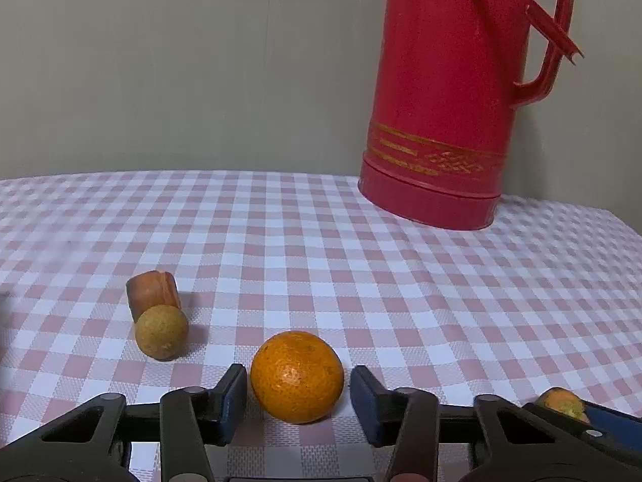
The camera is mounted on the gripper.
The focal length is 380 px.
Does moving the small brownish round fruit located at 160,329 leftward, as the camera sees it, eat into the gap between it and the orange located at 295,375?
no
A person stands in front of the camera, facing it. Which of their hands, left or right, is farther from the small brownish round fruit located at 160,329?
left
